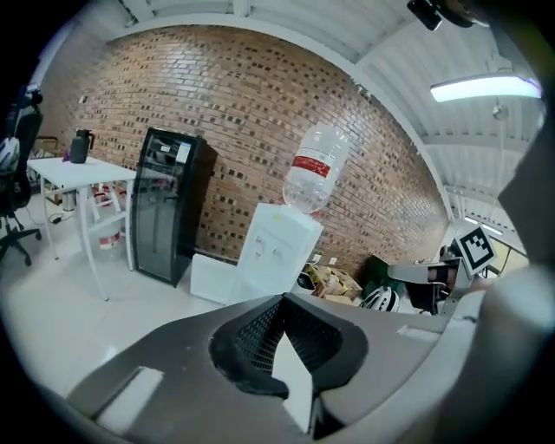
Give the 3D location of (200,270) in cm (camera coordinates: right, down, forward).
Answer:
(-49.6, 30.1, 72.3)

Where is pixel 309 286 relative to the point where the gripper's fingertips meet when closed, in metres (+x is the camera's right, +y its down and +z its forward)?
(0.280, 0.570, 1.085)

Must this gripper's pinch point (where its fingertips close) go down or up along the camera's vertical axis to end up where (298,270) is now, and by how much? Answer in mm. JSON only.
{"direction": "down", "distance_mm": 225}

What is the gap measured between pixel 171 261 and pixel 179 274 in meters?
0.17

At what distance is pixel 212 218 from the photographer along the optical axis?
1.09 meters

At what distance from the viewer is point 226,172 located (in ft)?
3.25

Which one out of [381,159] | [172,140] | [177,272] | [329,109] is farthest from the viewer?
[381,159]

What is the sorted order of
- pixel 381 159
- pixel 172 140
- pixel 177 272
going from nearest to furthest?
pixel 172 140 < pixel 177 272 < pixel 381 159

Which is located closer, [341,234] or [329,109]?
[329,109]

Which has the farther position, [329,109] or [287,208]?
[329,109]

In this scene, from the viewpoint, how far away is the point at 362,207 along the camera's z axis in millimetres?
1340

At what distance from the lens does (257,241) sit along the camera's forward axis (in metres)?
0.63

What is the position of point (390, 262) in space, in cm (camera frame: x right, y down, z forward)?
(193.1, 68.3, 183.0)

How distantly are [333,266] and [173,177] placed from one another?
1767mm

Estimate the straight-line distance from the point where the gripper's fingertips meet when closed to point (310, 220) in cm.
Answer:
50.7

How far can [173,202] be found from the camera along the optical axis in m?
0.62

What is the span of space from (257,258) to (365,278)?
171.6 cm

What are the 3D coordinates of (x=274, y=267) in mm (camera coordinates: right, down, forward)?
(-25, 206, 589)

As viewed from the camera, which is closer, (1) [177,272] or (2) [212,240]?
(1) [177,272]

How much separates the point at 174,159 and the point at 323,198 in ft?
2.64

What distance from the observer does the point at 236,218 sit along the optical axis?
3.702 ft

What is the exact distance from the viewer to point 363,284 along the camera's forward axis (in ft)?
5.18

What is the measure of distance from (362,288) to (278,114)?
2285 millimetres

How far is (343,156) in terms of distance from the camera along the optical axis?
54.5 centimetres

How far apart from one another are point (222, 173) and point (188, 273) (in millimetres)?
898

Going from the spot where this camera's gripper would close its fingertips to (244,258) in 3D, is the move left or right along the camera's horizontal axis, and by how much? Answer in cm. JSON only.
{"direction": "left", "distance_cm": 20.5}

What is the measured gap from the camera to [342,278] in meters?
1.33
